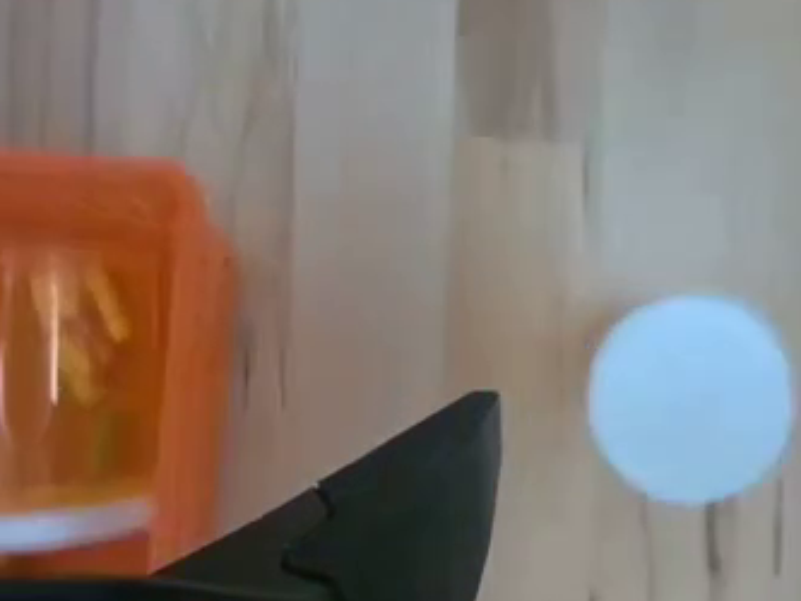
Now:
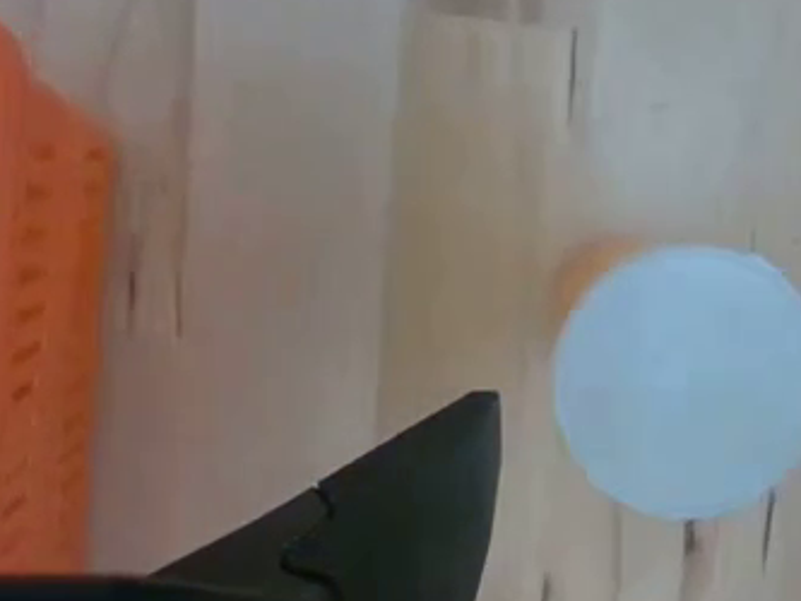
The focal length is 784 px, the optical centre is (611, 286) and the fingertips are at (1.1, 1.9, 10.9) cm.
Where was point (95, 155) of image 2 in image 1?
[225, 262]
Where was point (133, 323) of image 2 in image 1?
[247, 401]
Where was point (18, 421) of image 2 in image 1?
[182, 480]
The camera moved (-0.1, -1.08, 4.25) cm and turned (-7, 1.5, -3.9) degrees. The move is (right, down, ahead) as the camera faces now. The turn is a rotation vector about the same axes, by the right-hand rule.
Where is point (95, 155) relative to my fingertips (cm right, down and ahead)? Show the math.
Same point in image 1: (225, 262)
Lens distortion: small
Corrected for the turn = (225, 262) rotated by (7, -1.5, 3.9) degrees = (200, 137)
Parallax in x = 200 - 95 = 105 px
Pixels from centre = 200 - 611 = -411 px
Depth = (focal length * move right - pixels from centre * move ahead) / parallax = (784 * (-0.1) - (-411) * 4.25) / 105 = (-78.4 - (-1746.75)) / 105 = 1668.35 / 105 = 15.9 cm
Right of the camera = (x - centre x) * depth / focal length = (95 - 611) * 15.9 / 784 = -10.5 cm
Down from the camera = (y - centre y) * depth / focal length = (155 - 286) * 15.9 / 784 = -2.7 cm
From the fingertips = (right, down, depth) - fingertips = (-10.5, -2.7, 15.9) - (1.1, 1.9, 10.9) = (-11.6, -4.6, 5.0) cm
Between the fingers? no
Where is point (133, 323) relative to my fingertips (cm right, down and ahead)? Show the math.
Same point in image 1: (247, 401)
Lens distortion: small
Corrected for the turn = (247, 401) rotated by (7, -1.5, 3.9) degrees = (221, 280)
Parallax in x = 221 - 133 = 88 px
Pixels from centre = 221 - 611 = -390 px
Depth = (focal length * move right - pixels from centre * move ahead) / parallax = (784 * (-0.1) - (-390) * 4.25) / 88 = (-78.4 - (-1657.5)) / 88 = 1579.1 / 88 = 17.9 cm
Right of the camera = (x - centre x) * depth / focal length = (133 - 611) * 17.9 / 784 = -10.9 cm
Down from the camera = (y - centre y) * depth / focal length = (323 - 286) * 17.9 / 784 = 0.8 cm
From the fingertips = (right, down, depth) - fingertips = (-10.9, 0.8, 17.9) - (1.1, 1.9, 10.9) = (-12.0, -1.1, 7.0) cm
Between the fingers? no
